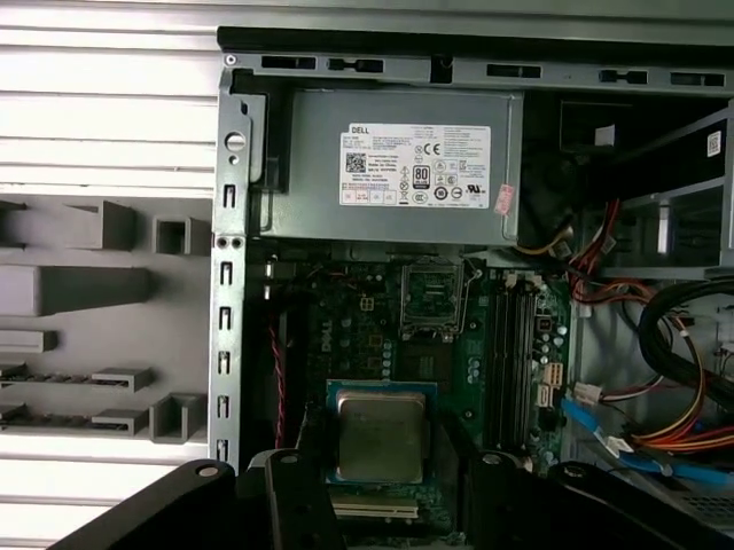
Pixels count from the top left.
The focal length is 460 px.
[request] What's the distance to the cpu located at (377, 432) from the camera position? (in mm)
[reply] 157 mm.
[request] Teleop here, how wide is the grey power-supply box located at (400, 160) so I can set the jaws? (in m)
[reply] 0.079 m.
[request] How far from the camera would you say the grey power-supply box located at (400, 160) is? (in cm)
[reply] 23.6 cm.
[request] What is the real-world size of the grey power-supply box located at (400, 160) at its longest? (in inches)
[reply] 4.7 in.
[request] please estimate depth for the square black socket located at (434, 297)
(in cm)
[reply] 37.7 cm.
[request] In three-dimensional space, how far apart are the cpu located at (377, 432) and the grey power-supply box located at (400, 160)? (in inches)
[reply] 5.5 in.
